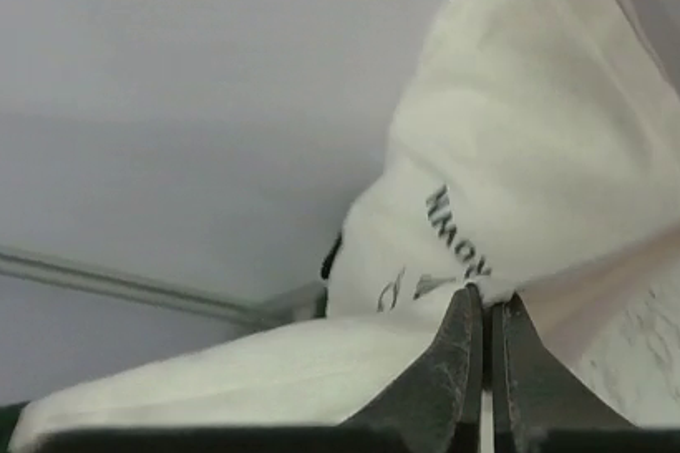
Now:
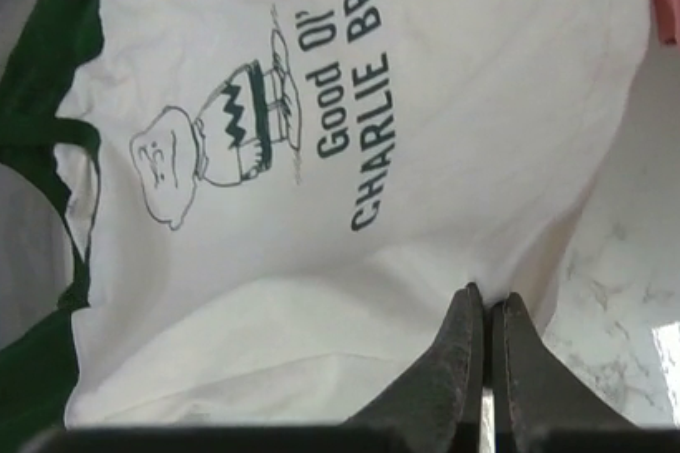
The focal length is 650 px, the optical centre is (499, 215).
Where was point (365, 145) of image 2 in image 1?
out of view
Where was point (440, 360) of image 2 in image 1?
on the gripper
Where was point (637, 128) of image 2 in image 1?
out of view
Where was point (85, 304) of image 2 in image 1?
out of view
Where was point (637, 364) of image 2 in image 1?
out of view
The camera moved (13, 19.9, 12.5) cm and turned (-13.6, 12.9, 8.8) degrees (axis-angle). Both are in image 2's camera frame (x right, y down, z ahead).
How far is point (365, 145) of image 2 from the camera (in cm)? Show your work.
In image 1: out of view, so can't triangulate
Depth by eye ≈ 36.9 cm
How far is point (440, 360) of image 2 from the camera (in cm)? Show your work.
In image 1: it moves with the camera, so can't triangulate
Depth by eye ≈ 10.1 cm
